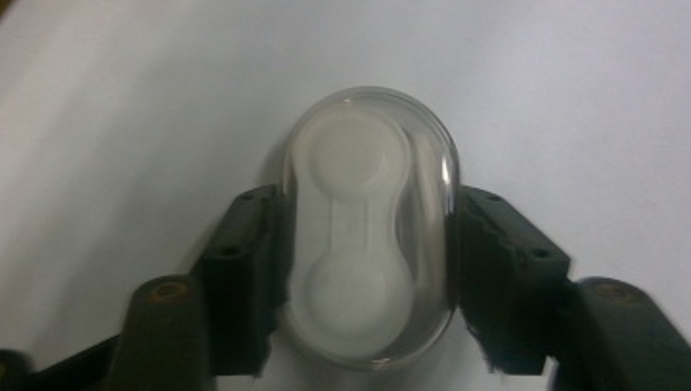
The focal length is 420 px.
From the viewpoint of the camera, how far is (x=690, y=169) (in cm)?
11.8

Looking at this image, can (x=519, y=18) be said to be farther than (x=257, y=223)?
Yes

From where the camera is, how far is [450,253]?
9.1 cm

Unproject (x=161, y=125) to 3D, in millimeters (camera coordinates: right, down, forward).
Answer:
(-51, -19, 112)

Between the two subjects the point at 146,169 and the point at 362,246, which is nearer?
the point at 362,246

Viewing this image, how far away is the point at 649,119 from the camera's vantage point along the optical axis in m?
0.120

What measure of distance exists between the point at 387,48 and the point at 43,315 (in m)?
0.116

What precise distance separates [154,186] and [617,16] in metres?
0.140

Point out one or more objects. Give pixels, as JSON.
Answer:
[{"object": "small clear capsule", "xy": [368, 229]}]

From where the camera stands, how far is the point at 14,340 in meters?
0.100

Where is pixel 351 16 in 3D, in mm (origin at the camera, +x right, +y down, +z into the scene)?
(1, -51, 121)

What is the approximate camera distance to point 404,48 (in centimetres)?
12.0

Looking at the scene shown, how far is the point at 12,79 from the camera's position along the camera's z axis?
0.112m

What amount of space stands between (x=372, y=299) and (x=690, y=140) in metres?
0.103

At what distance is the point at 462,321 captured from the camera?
0.102 metres

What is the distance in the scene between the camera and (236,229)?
7.8 cm
